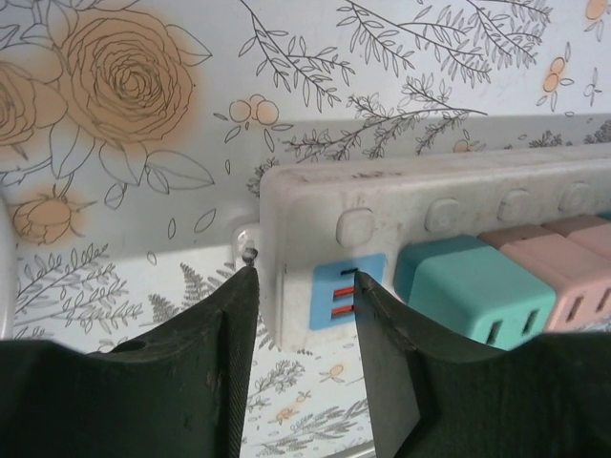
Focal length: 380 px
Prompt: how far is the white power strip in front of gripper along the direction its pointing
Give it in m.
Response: 0.012

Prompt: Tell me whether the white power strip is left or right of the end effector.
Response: right

